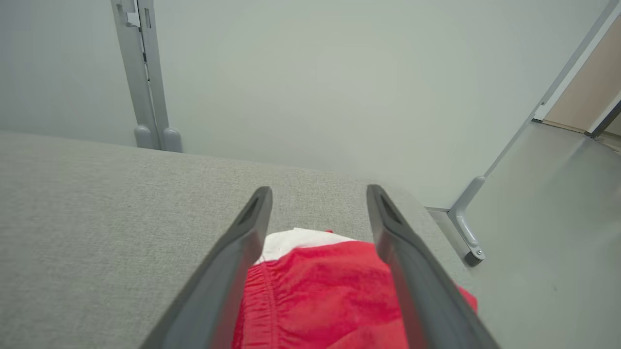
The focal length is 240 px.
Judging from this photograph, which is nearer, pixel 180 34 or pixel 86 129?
pixel 180 34

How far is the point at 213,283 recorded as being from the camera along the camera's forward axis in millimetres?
66

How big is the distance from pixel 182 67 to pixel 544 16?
2.771 ft

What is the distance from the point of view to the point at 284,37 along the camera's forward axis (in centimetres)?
52.0

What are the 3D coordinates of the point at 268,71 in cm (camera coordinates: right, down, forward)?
(-9.8, -24.1, 55.9)

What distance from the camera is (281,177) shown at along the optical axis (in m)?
0.35

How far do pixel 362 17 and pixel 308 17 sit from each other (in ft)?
0.38

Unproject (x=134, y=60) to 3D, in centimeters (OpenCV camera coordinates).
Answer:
(-39.1, -25.3, 51.7)

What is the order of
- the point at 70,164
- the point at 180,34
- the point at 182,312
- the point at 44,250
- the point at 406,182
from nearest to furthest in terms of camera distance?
the point at 182,312 < the point at 44,250 < the point at 70,164 < the point at 180,34 < the point at 406,182

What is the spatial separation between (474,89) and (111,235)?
79.0 centimetres

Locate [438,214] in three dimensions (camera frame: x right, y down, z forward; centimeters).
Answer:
(49.0, 15.2, 91.3)

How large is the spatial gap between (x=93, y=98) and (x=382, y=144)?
75.1 cm

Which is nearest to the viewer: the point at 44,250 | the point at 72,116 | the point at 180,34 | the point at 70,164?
the point at 44,250

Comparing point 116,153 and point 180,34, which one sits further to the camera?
point 180,34

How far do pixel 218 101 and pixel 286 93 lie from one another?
17.1cm

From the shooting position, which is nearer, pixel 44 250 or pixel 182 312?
pixel 182 312

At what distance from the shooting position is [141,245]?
21.4cm

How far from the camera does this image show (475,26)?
0.53 meters

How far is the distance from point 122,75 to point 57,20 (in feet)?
0.49

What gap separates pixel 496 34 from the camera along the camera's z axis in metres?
0.54

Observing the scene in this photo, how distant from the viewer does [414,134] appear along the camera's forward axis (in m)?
0.69

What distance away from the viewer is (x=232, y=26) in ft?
1.64

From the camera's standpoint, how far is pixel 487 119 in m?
0.68
